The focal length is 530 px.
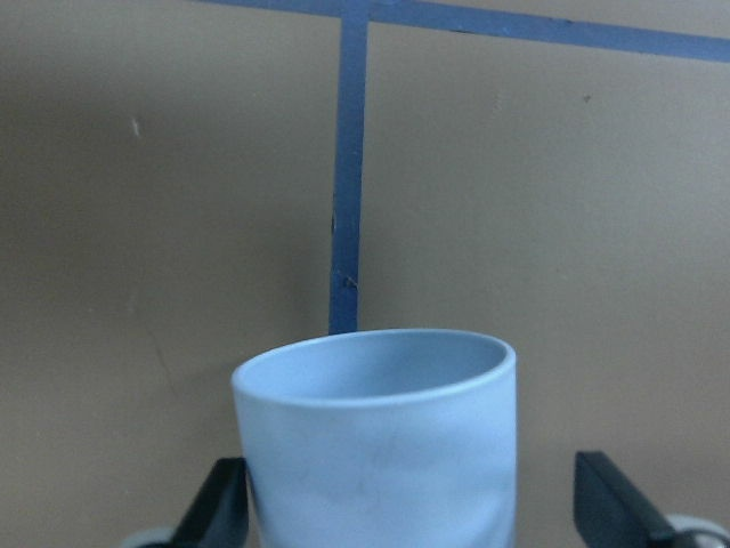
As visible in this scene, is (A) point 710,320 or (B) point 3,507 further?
(A) point 710,320

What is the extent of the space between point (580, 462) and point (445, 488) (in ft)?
0.136

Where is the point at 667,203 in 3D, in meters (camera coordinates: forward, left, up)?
(0.214, -0.122, 0.029)

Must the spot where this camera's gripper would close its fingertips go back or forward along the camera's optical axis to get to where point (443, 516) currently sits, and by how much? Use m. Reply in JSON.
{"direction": "back", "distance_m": 0.033}

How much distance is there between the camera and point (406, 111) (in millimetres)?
198

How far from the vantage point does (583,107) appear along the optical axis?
20.9cm

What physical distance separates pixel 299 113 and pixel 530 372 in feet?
0.428

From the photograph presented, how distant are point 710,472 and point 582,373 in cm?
7.0

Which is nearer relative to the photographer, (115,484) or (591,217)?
(115,484)

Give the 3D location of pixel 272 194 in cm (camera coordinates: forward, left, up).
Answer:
(19.0, 3.4, 2.9)

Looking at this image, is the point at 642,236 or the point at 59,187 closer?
the point at 59,187

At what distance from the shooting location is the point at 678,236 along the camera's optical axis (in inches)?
8.43

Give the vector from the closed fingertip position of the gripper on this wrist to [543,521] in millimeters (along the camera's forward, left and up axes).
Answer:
(43, -56, -37)

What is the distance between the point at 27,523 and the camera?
17.6 centimetres

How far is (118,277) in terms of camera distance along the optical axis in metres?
0.182

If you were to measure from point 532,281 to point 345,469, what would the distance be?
115 mm

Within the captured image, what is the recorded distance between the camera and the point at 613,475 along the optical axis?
0.129m

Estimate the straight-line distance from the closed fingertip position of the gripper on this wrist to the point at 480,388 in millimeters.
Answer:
43

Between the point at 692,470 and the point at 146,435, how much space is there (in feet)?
0.694

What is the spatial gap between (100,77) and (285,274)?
9.3 cm

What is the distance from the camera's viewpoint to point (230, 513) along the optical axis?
0.129 meters

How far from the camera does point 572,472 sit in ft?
0.673

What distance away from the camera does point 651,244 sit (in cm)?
21.2

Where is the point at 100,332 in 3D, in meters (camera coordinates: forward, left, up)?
(0.180, 0.091, -0.019)

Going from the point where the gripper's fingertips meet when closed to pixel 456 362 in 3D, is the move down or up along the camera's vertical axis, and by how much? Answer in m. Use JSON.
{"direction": "up", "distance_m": 0.029}
